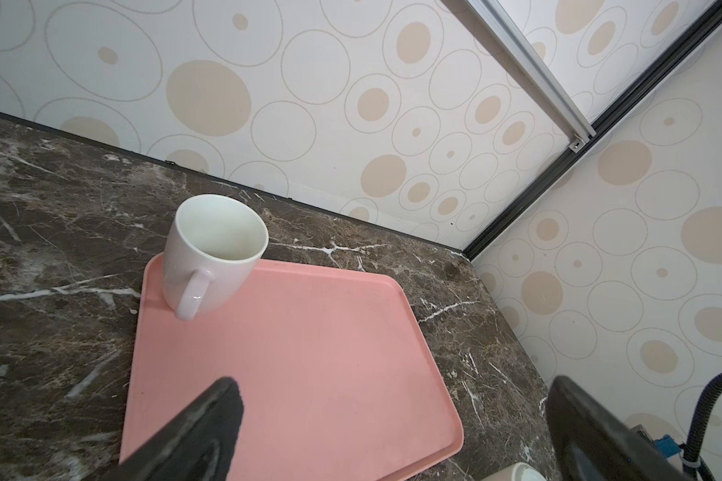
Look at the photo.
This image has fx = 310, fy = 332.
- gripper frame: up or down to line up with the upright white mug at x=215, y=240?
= down
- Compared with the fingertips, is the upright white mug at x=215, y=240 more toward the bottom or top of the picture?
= top
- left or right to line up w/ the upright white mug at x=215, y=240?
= left
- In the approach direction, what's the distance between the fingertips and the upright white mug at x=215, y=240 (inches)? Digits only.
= 9
